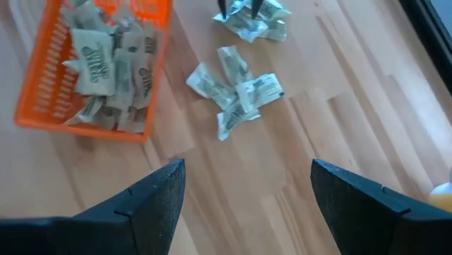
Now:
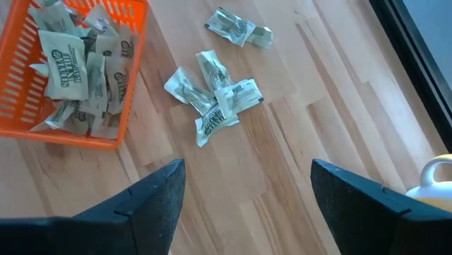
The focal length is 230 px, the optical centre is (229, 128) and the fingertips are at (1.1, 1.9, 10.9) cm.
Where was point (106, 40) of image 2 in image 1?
[132, 37]
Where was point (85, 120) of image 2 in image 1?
[112, 115]
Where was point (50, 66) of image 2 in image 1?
[81, 62]
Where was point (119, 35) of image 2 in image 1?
[143, 32]
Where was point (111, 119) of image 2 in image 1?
[137, 114]
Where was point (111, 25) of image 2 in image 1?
[137, 22]
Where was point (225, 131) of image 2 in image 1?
[247, 126]
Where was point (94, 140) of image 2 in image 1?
[120, 134]
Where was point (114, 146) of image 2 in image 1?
[140, 140]
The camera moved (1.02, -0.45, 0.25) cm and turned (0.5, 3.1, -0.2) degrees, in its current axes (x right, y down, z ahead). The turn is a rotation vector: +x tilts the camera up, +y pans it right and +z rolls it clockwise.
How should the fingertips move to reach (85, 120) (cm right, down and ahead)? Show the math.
Match in image 1: (112, 115)
Lens distortion: small
With the camera's turn undone = (112, 115) rotated by (-0.5, -3.1, 0.2) degrees = (96, 116)
Parallax in x = 96 − 85 = 11 px
Pixels from centre = 96 − 229 = -133 px
Depth = (focal length × move right − pixels from centre × move ahead) ÷ parallax = (230 × 1.02 − (-133) × 0.25) ÷ 11 = (234.6 − (-33.25)) ÷ 11 = 267.85 ÷ 11 = 24.4 cm
Right of the camera = (x − centre x) × depth ÷ focal length = (85 − 229) × 24.4 ÷ 230 = -15.3 cm
Down from the camera = (y − centre y) × depth ÷ focal length = (120 − 128) × 24.4 ÷ 230 = -0.8 cm
Offset = (right, down, depth) − fingertips = (-15.3, -0.8, 24.4) − (1.1, 1.9, 10.9) = (-16.4, -2.7, 13.5) cm
Between the fingers? no
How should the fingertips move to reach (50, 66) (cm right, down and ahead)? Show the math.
Match in image 1: (81, 62)
Lens distortion: small
With the camera's turn undone = (81, 62) rotated by (-0.5, -3.1, 0.2) degrees = (63, 61)
Parallax in x = 63 − 50 = 13 px
Pixels from centre = 63 − 229 = -166 px
Depth = (focal length × move right − pixels from centre × move ahead) ÷ parallax = (230 × 1.02 − (-166) × 0.25) ÷ 13 = (234.6 − (-41.5)) ÷ 13 = 276.1 ÷ 13 = 21.2 cm
Right of the camera ≈ -16.8 cm
Down from the camera ≈ -5.8 cm
Offset = (right, down, depth) − fingertips = (-16.8, -5.8, 21.2) − (1.1, 1.9, 10.9) = (-17.9, -7.7, 10.3) cm
Between the fingers? no
